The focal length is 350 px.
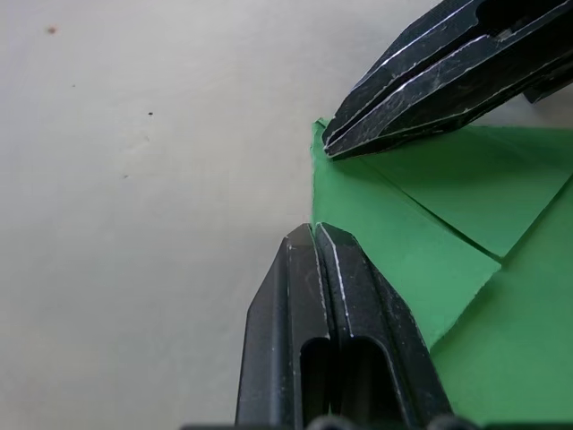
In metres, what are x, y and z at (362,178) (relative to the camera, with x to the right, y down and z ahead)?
(0.024, -0.011, 0.114)

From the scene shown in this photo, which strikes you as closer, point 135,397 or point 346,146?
point 135,397

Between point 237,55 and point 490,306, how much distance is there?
0.120m

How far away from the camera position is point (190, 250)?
10.1 cm

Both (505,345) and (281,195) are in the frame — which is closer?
(505,345)

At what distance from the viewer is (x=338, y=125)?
0.108 metres

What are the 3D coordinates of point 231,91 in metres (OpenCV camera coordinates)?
(-0.020, -0.044, 0.127)

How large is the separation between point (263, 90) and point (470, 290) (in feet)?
0.308

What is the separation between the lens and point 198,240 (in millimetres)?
102

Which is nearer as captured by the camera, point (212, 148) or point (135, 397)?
point (135, 397)

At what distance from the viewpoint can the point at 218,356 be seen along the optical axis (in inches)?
3.45

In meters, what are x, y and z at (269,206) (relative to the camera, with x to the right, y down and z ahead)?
(-0.006, -0.002, 0.110)

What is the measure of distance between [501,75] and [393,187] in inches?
1.58

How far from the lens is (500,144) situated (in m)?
0.121

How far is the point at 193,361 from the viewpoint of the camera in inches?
3.43

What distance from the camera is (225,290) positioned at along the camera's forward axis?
0.096 metres

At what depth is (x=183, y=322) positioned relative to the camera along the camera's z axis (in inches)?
3.60

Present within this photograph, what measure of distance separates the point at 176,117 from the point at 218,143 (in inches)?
0.72

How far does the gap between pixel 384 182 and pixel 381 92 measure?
1.07 inches

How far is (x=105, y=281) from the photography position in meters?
0.096
